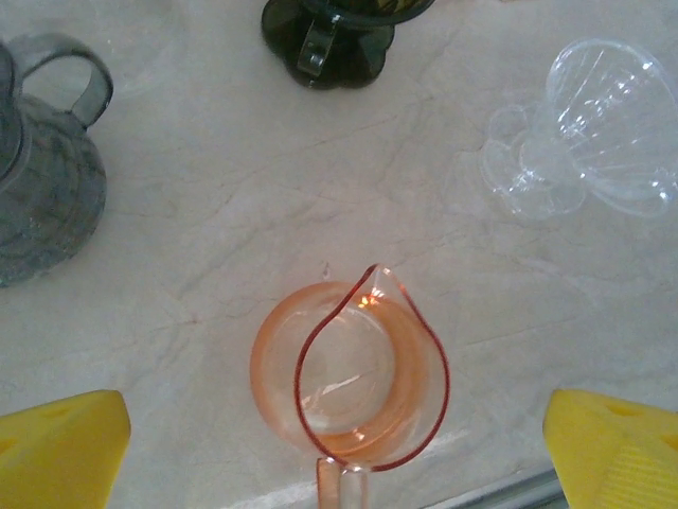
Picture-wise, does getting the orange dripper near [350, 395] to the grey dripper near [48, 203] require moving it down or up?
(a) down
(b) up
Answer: b
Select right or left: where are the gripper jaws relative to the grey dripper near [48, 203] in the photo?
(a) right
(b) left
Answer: a
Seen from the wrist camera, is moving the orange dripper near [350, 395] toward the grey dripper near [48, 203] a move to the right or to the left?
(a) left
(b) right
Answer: a
